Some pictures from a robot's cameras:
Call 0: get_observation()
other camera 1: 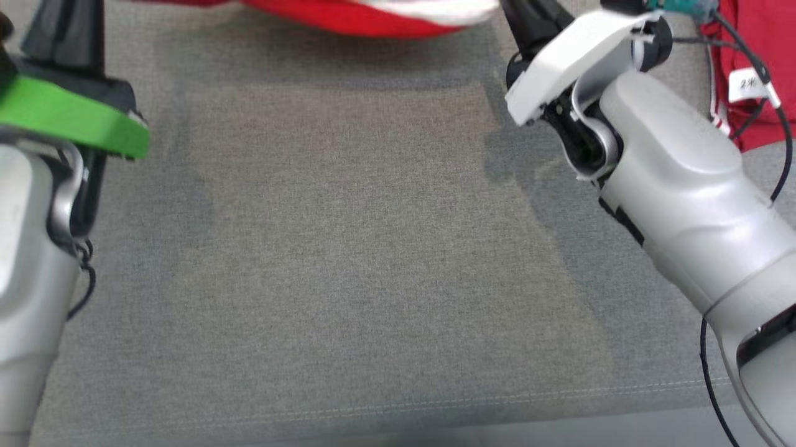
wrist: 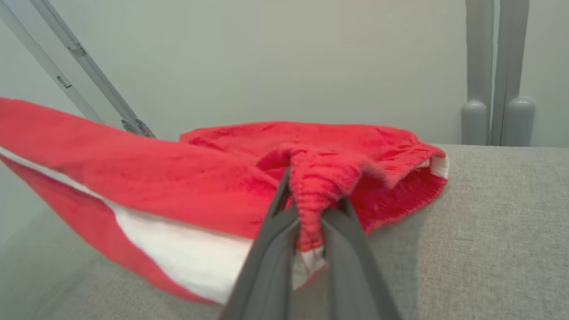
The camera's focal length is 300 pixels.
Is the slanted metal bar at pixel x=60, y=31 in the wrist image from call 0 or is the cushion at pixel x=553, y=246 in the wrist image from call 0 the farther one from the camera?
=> the slanted metal bar
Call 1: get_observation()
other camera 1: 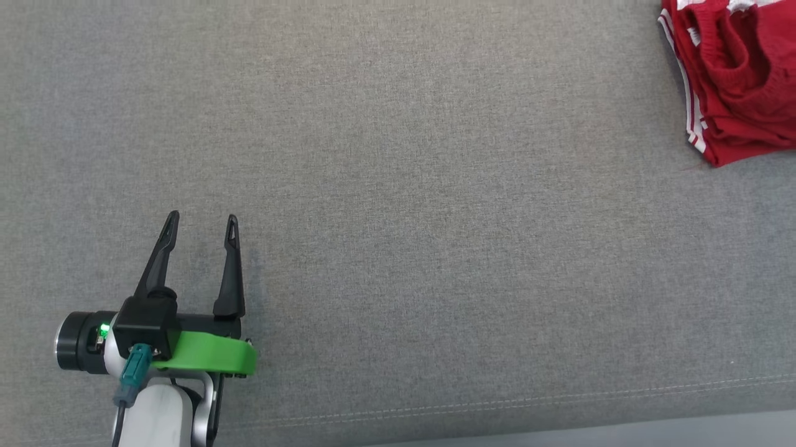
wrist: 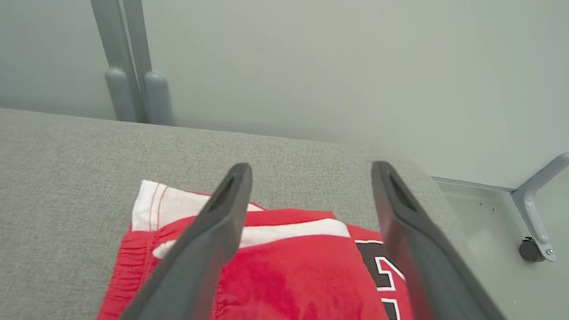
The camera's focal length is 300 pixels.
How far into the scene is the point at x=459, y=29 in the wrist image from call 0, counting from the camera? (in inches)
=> 16.8 inches
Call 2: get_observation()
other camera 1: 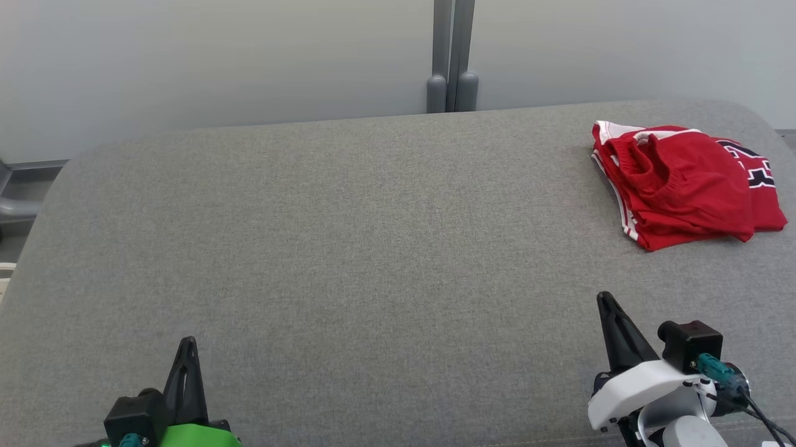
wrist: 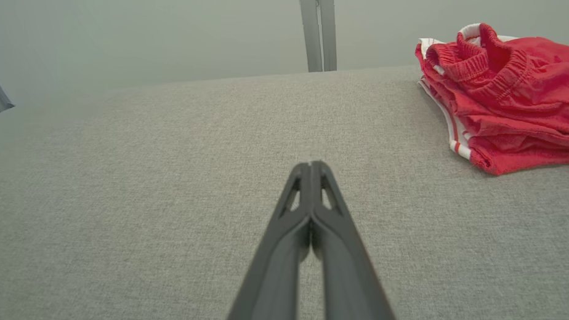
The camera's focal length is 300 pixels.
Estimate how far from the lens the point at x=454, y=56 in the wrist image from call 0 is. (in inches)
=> 17.9 inches
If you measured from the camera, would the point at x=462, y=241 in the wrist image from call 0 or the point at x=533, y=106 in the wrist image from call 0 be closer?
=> the point at x=462, y=241 in the wrist image from call 0
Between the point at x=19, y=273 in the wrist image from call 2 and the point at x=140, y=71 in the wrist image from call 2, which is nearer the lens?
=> the point at x=19, y=273 in the wrist image from call 2
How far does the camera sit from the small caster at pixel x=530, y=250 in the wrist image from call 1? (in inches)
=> 31.5 inches
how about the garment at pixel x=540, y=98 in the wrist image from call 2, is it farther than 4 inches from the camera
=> yes
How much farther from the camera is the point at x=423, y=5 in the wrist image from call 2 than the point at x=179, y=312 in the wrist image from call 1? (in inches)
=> 23.0 inches
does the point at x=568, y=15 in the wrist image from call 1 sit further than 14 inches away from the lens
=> yes
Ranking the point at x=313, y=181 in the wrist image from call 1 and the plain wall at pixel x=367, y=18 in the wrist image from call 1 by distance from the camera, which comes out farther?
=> the plain wall at pixel x=367, y=18 in the wrist image from call 1
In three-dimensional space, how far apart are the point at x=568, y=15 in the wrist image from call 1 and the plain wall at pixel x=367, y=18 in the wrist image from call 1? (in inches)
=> 14.4 inches
